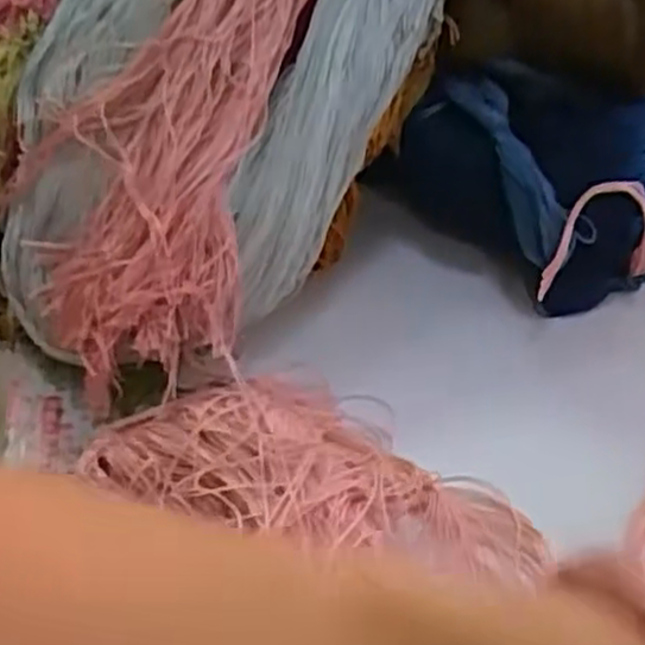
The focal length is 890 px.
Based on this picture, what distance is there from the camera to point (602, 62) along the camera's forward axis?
0.480 meters

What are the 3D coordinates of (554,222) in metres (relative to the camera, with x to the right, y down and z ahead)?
(0.122, -0.052, 0.465)

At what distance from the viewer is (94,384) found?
437mm

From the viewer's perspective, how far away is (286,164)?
17.53 inches

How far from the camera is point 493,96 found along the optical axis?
0.480m

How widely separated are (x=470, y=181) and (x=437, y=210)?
2.9 cm

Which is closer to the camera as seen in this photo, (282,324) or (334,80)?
(334,80)

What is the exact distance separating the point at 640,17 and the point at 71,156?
0.292 metres

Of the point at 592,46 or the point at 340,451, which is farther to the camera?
the point at 592,46

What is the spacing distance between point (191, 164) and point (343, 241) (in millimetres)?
129

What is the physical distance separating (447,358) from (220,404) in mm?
146

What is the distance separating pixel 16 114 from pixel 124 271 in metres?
0.113

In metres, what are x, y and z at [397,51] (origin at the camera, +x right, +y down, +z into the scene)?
(0.039, -0.136, 0.463)

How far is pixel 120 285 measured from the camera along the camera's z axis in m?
0.418

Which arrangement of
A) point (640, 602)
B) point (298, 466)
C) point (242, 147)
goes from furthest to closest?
point (242, 147) > point (298, 466) > point (640, 602)

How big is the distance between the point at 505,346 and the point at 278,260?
137mm

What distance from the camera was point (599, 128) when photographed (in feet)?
1.650

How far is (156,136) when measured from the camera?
430 millimetres

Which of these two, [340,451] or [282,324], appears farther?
[282,324]

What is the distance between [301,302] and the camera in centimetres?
51.0

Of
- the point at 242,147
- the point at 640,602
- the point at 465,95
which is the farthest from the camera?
the point at 465,95

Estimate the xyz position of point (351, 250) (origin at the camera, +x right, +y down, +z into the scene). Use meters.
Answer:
(0.018, -0.043, 0.540)

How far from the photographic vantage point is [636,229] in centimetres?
48.7
